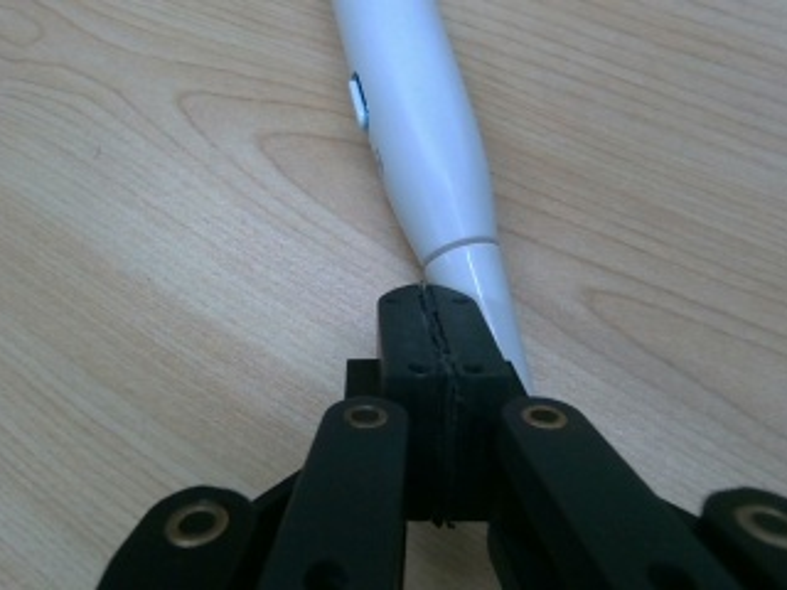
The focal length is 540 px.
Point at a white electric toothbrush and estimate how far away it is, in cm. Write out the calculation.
Pixel: (416, 136)
Endpoints: (391, 206), (489, 173)
Apparent size = sqrt((489 - 391)^2 + (206 - 173)^2) = 103 px
True size ≈ 2.3 cm
Depth = focal length * true size / apparent size = 540 * 2.3 / 103 = 12.1 cm
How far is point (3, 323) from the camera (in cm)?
12.9
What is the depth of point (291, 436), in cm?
11.5
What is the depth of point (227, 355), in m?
0.122
